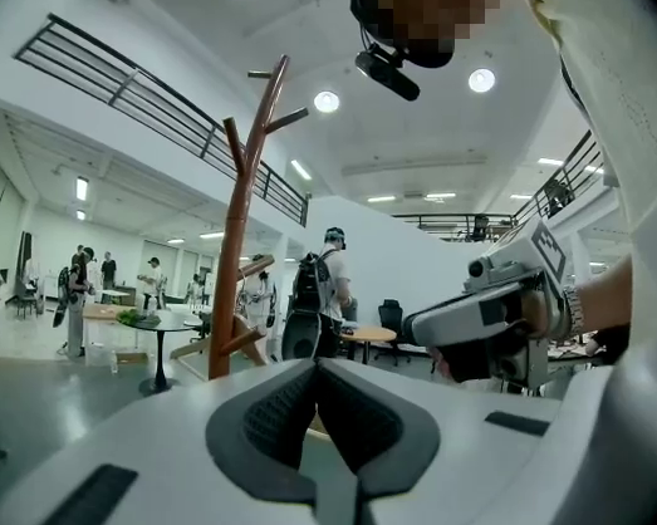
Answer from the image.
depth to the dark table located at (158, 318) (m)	1.31
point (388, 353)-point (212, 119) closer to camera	point (212, 119)
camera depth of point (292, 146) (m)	5.14
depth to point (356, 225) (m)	4.68
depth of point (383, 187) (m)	8.10
